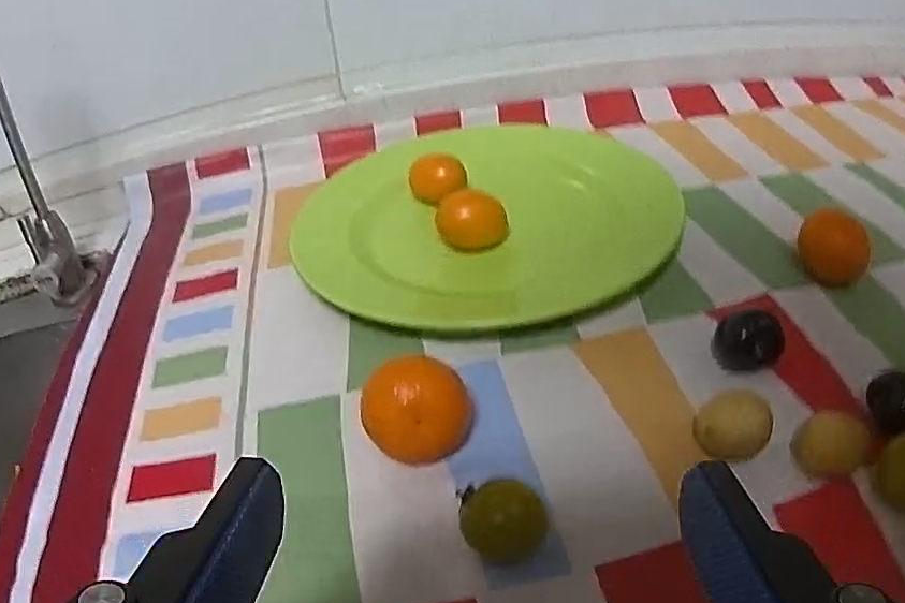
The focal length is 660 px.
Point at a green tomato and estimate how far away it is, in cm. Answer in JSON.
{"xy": [502, 519], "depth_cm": 19.7}
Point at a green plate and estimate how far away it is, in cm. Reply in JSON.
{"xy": [593, 210], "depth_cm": 37.1}
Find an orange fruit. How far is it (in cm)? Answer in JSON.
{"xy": [413, 409], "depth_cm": 22.7}
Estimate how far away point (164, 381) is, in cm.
29.5
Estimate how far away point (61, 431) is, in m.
0.27
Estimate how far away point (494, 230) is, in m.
0.34
